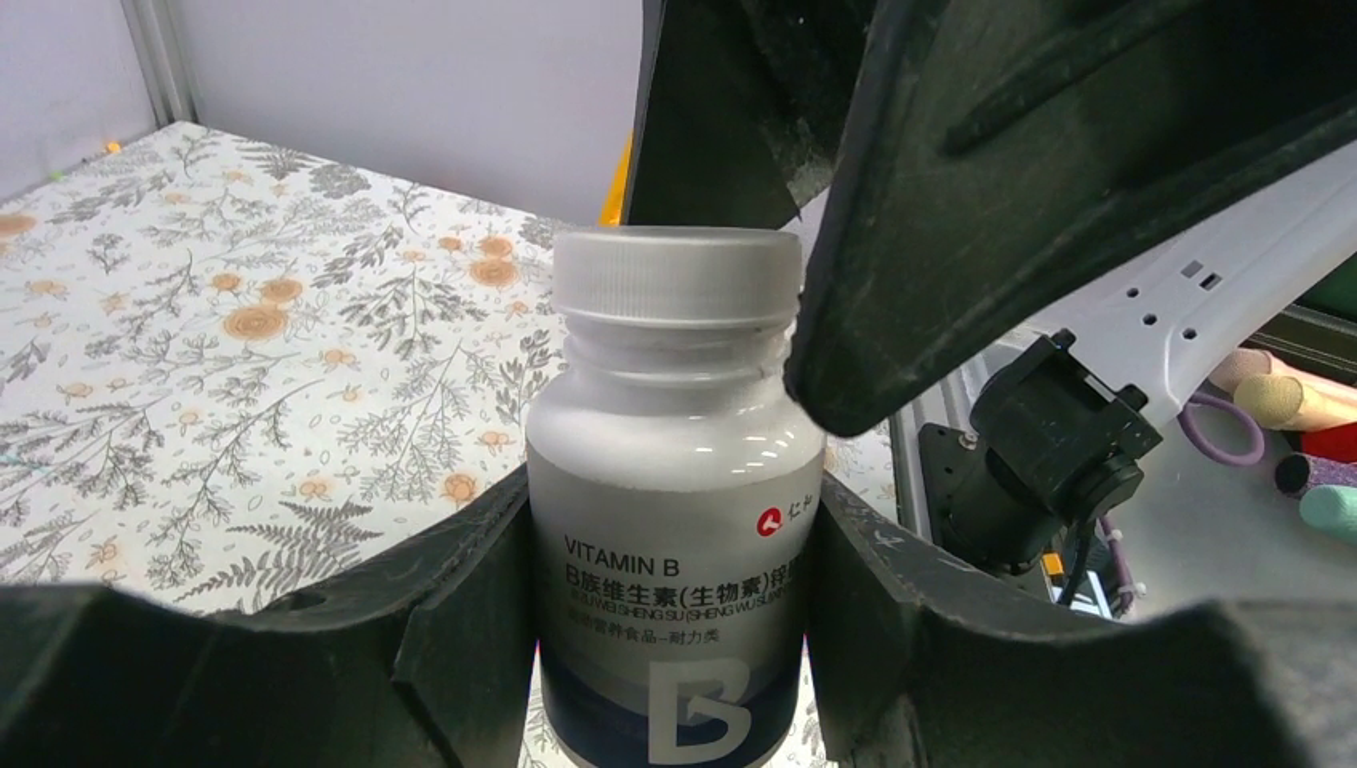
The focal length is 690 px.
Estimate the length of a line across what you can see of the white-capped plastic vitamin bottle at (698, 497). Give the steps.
Real size ≈ 4.5 cm
Opposite edges: (530, 497), (818, 497)
Apparent size = 818 - 530 = 288 px
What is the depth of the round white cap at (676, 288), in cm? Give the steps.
Real size ≈ 1.4 cm
Opposite edges: (676, 228), (676, 327)
Apparent size = 327 - 228 = 99 px
Distance from the camera = focal length · real size / apparent size = 690 · 1.4 / 99 = 9.8 cm
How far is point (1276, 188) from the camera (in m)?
0.33
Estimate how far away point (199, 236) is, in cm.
54.1
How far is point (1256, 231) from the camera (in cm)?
32.7
